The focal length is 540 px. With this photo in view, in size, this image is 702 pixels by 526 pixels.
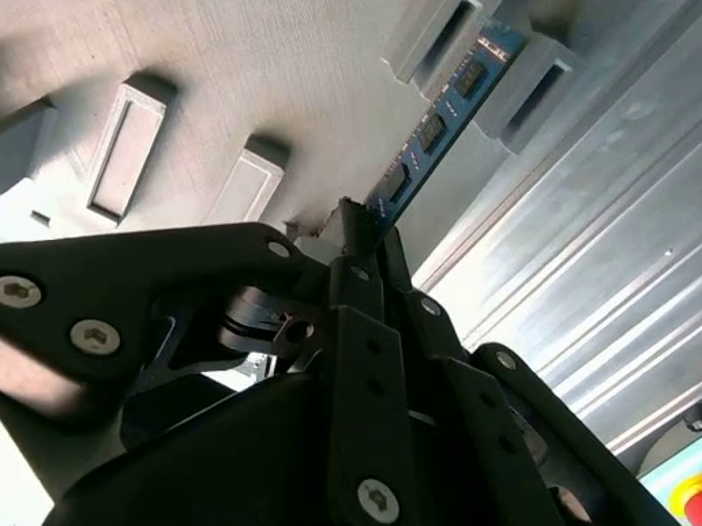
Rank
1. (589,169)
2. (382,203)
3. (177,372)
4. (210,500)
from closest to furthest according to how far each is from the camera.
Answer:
1. (210,500)
2. (177,372)
3. (382,203)
4. (589,169)

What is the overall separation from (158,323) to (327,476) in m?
0.045

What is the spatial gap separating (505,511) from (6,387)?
7.0 centimetres

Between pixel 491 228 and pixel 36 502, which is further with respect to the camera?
pixel 491 228

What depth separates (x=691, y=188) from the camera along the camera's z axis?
0.745 feet

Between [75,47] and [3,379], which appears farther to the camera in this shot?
[75,47]

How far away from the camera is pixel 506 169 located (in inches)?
8.63

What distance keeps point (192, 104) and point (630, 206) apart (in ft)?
0.592

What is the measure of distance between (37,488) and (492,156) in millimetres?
187

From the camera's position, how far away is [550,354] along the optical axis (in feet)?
0.893

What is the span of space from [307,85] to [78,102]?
0.280 feet

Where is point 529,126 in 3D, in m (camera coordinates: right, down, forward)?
(0.058, -0.045, 0.181)

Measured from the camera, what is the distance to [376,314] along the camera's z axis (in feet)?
0.373

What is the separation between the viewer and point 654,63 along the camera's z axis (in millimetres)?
200

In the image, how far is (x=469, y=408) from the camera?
0.092 meters

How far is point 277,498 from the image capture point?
0.068m

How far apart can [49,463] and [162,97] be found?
0.497 feet

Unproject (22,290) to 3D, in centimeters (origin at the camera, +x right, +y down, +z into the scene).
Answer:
(-4.7, 0.4, 7.4)

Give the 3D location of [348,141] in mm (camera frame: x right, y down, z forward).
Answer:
(-1, -46, 207)

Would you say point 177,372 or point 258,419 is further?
point 177,372

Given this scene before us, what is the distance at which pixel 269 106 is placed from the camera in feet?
0.652

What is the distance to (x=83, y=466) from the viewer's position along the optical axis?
6.8 cm

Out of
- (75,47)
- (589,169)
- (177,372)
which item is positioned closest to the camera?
(177,372)
